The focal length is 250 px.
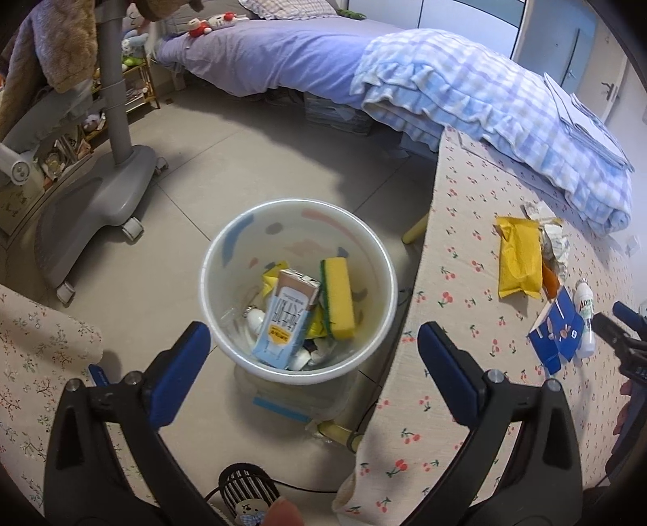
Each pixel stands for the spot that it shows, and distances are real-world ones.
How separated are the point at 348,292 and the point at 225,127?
0.940 m

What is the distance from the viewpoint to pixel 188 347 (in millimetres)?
83

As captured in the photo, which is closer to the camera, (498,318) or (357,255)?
(498,318)

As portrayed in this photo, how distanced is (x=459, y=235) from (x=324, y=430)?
15.06 inches

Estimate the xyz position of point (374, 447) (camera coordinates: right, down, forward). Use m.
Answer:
(0.046, 0.146, 0.143)

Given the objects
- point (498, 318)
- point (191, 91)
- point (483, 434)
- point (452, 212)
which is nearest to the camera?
point (483, 434)

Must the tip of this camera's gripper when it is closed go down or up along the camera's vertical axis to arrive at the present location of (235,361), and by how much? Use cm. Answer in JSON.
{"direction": "down", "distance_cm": 5.1}

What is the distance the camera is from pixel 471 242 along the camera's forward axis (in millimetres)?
248

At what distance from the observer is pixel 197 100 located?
1075 millimetres

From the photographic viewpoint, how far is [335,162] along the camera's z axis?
78.5 centimetres

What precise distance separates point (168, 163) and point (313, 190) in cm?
56.7

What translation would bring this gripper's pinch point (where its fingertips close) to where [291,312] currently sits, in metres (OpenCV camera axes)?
(-0.025, 0.030, 0.146)

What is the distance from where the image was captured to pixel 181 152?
2.647 ft

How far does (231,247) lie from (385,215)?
520mm

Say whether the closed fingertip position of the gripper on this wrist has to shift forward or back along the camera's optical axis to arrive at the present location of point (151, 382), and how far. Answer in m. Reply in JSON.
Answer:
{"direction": "back", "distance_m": 0.071}

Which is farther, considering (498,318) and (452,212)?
(452,212)

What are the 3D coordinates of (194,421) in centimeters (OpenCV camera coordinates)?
(-24.2, 33.9, 38.0)

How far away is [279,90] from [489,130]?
3.120 feet

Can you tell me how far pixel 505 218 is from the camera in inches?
10.21

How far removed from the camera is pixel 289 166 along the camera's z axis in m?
0.762

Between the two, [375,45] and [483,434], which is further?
[375,45]

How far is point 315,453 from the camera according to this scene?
14.41 inches

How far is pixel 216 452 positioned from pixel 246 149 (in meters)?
0.892

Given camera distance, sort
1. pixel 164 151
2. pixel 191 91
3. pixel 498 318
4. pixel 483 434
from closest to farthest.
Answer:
pixel 483 434 → pixel 498 318 → pixel 164 151 → pixel 191 91

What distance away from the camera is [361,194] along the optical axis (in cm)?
71.1

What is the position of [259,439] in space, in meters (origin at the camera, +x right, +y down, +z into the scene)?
(-0.105, 0.357, 0.376)

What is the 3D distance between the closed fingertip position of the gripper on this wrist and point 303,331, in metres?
0.161
